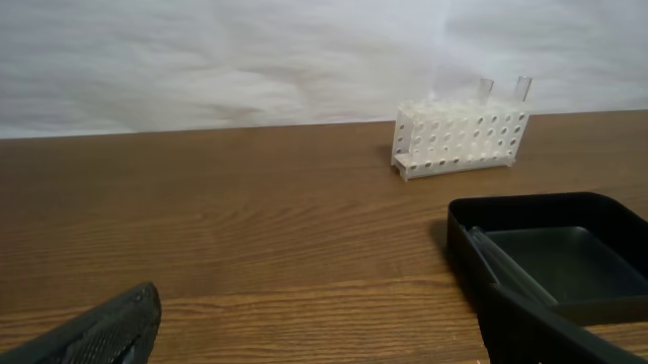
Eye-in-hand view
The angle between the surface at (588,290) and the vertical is 89°.
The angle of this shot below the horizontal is 33°.
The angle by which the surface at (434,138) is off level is 90°.
